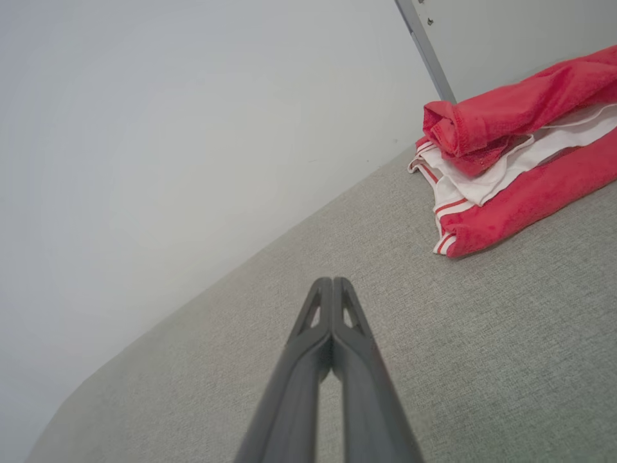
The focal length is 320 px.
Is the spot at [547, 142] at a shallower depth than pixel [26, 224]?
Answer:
Yes.
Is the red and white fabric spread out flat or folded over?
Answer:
Folded over
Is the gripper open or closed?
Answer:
The gripper is closed.
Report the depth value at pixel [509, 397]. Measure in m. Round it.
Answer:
0.15 m, roughly.
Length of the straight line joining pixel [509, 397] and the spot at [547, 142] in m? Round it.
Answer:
They're about 0.18 m apart.
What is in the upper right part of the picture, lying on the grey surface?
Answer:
A red and white cloth item
